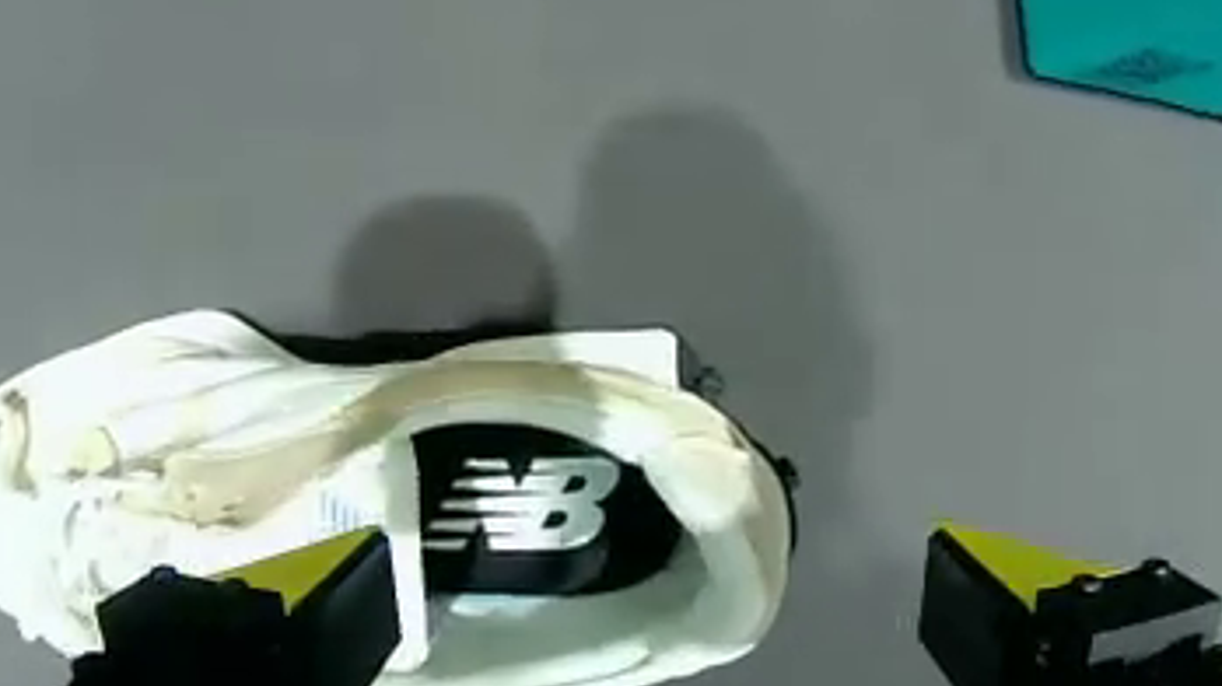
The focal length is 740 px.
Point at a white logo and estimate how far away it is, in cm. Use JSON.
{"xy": [547, 509], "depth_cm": 20.2}
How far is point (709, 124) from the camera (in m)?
0.255
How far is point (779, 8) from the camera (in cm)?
26.0
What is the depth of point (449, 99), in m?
0.241
